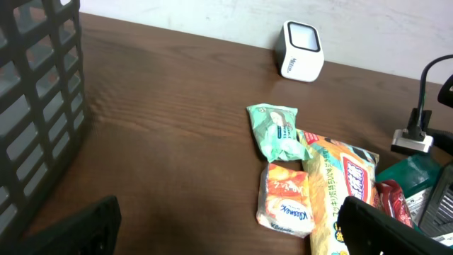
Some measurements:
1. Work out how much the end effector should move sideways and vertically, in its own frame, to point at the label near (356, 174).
In the tool frame, pointing the fingers straight at the label near (356, 174) calls for a shift of 15.8 centimeters to the right and 10.2 centimeters down.
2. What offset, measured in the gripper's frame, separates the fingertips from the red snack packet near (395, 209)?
Go 19.3 centimeters to the right, 12.6 centimeters down and 12.3 centimeters forward.
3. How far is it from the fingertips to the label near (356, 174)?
Looks like 24.5 centimeters.
